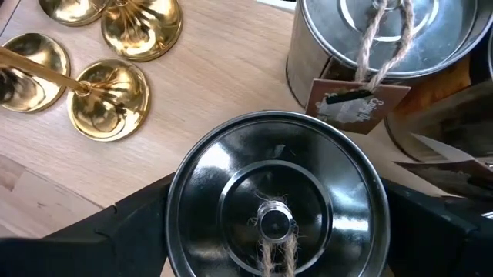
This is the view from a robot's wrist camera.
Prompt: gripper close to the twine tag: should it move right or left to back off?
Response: left

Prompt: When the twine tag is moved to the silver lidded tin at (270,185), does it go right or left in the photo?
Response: left

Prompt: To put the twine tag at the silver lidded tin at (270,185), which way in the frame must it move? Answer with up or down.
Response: down

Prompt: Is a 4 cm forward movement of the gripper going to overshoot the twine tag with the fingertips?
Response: yes

